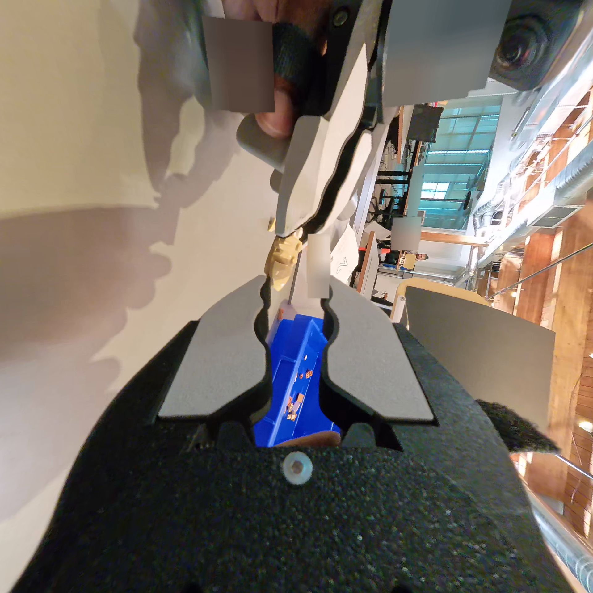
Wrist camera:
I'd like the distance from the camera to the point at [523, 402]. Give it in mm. About 638 millimetres
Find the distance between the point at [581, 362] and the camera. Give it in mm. About 3457 millimetres
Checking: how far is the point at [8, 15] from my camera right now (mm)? About 94 millimetres
